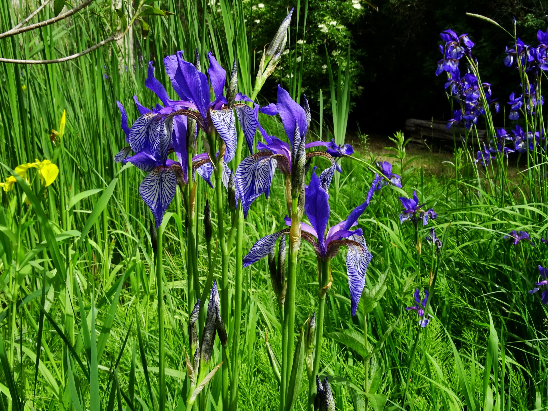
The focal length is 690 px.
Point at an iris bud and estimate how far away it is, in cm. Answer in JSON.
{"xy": [194, 331], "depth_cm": 46.2}
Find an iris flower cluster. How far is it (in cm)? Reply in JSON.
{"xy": [175, 130], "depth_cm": 50.2}
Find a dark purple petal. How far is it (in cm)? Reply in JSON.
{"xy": [317, 208], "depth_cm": 48.5}
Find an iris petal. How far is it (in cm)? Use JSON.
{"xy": [357, 268], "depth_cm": 48.2}
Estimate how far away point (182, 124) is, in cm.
50.2
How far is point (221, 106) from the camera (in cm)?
48.7
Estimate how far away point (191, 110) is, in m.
0.485
